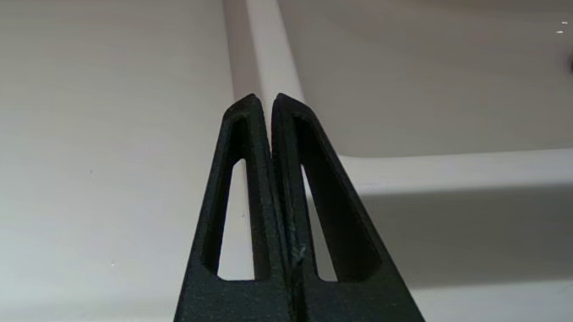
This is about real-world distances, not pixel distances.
| distance between the spot at (497, 144) and the spot at (514, 291) | 18.0 centimeters |
| measured distance the spot at (33, 173) to the spot at (477, 13) | 39.9 centimeters |
| camera depth of the spot at (33, 173) | 25.4 centimeters |
| viewer distance to the spot at (84, 258) | 22.3 centimeters |
| depth of the spot at (477, 13) | 49.3 centimeters |
| estimated 3D distance, the spot at (84, 258) to the spot at (61, 35) | 17.8 centimeters |
| deeper of the spot at (445, 204) and the spot at (61, 35) | The spot at (61, 35) |
